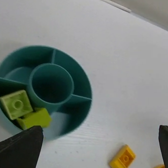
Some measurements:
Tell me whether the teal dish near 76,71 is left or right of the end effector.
Left
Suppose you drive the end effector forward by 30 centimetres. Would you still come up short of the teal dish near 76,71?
No
